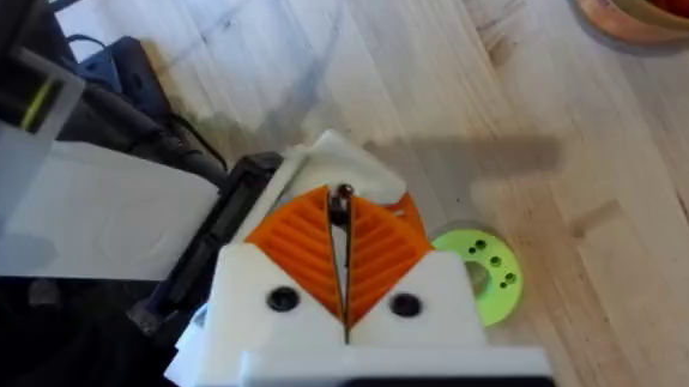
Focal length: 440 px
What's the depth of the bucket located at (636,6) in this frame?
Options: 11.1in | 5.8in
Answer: 11.1in
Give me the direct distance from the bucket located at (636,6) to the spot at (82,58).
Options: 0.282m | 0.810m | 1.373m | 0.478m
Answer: 0.478m
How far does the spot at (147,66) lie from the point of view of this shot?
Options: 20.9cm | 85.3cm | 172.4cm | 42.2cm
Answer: 42.2cm
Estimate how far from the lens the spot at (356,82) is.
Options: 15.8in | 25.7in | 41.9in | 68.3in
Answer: 15.8in
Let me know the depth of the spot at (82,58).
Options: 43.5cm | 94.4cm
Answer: 43.5cm
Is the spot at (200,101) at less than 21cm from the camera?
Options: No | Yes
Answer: No
